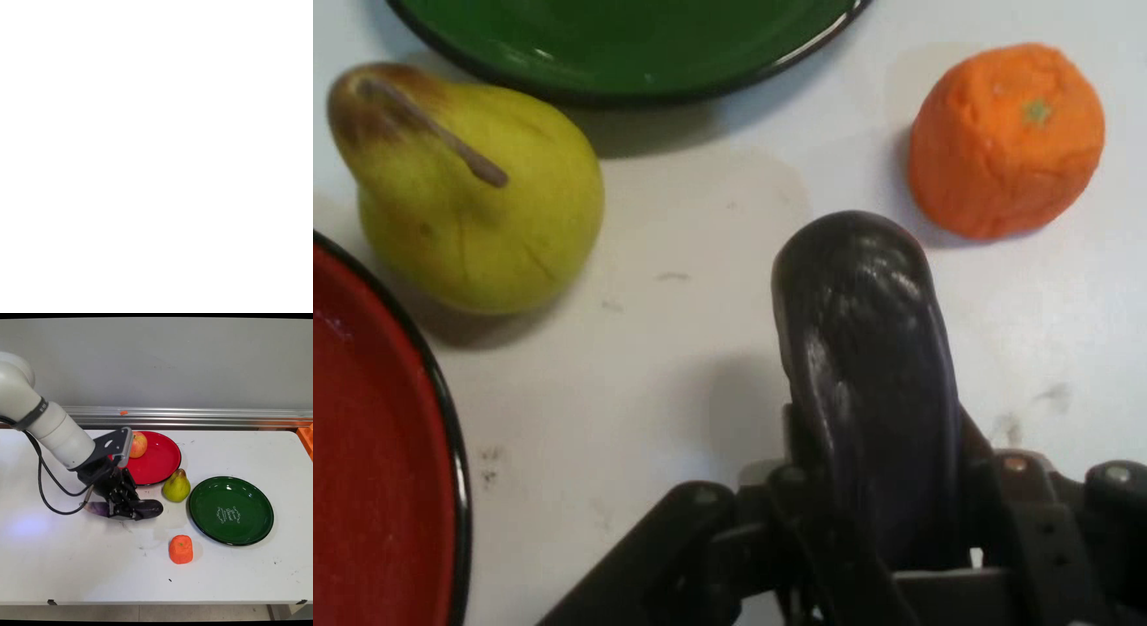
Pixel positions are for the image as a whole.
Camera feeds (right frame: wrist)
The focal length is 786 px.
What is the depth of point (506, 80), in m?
0.279
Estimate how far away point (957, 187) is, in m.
0.269
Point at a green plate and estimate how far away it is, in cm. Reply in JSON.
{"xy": [626, 45], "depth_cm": 30.4}
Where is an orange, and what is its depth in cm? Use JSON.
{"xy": [1008, 141], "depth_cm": 25.0}
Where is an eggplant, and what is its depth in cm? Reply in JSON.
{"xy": [872, 377], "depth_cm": 15.9}
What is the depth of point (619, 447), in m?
0.270
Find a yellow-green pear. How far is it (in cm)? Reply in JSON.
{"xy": [475, 195], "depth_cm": 22.2}
